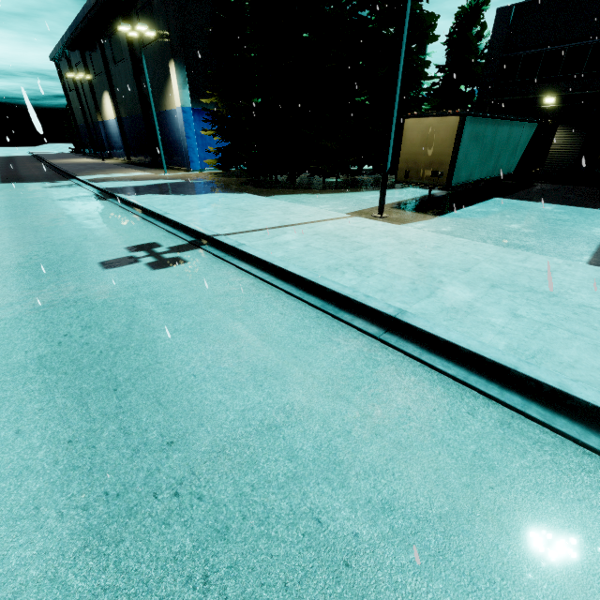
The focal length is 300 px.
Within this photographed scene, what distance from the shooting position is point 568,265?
6.88 meters

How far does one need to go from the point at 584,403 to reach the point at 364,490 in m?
2.71

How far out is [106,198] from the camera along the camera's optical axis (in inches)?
634

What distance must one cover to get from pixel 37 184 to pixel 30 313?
23.0 metres

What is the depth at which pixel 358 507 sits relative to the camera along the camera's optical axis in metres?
2.63

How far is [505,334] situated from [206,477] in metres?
4.45

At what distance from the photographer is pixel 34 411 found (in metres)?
3.58

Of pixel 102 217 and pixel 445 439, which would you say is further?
pixel 102 217

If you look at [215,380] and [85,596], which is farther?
[215,380]

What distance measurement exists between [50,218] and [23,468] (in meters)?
12.9

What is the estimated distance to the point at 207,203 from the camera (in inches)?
535

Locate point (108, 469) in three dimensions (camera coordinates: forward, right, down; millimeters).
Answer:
(2947, -1883, 1662)

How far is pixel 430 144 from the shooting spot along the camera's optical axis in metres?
11.3

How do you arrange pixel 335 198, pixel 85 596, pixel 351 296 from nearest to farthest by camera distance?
pixel 85 596
pixel 351 296
pixel 335 198

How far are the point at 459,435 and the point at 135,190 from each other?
19376mm

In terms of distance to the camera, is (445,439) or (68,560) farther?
(445,439)

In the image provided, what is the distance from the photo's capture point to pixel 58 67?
54406 millimetres

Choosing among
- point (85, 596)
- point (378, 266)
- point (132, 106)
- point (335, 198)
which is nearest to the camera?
point (85, 596)

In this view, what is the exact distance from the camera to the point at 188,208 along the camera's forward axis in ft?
41.7

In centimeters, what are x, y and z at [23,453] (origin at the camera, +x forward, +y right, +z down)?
(310, -285, 158)

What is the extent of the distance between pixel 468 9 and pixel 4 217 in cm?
3204

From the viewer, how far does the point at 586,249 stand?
838cm

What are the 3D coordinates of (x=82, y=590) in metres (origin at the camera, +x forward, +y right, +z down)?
(2.16, -1.57, 2.09)
